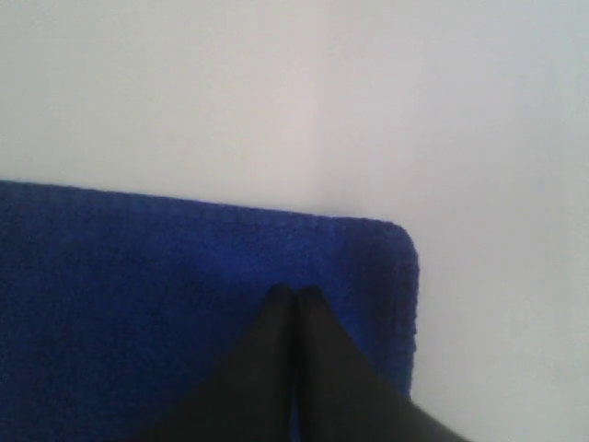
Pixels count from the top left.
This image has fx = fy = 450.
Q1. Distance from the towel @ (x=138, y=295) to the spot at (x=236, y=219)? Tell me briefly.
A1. 0.031 meters or so.

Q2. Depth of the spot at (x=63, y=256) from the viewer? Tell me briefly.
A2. Estimated at 0.113 meters.

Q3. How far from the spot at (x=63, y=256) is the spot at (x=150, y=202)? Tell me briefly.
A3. About 0.024 meters apart.

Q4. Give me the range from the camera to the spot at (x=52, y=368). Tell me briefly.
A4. The depth is 0.110 meters.

